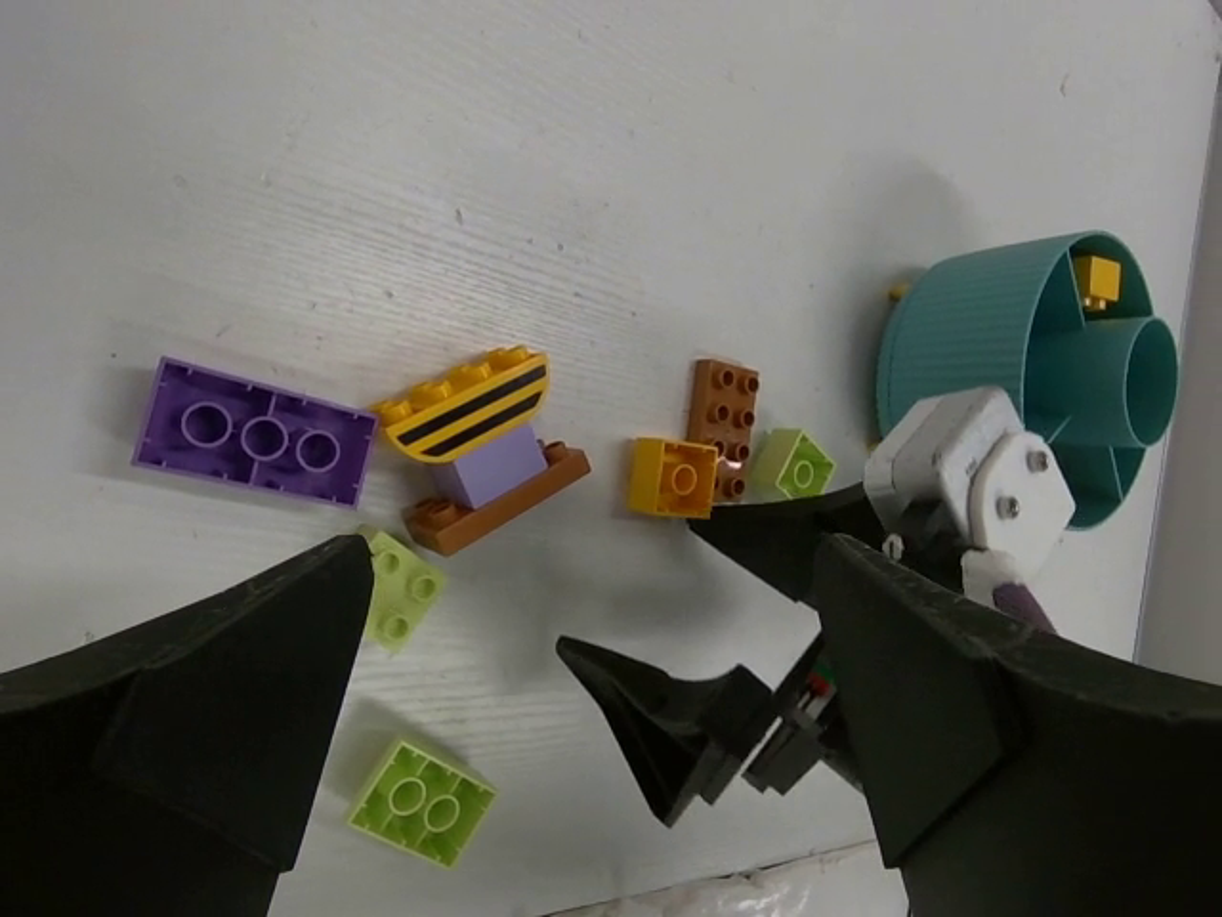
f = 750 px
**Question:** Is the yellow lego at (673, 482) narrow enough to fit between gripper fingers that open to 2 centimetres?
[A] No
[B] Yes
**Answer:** [A]

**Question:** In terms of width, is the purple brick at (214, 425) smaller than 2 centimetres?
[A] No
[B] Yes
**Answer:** [A]

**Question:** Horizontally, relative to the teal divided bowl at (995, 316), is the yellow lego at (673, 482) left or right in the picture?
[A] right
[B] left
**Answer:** [B]

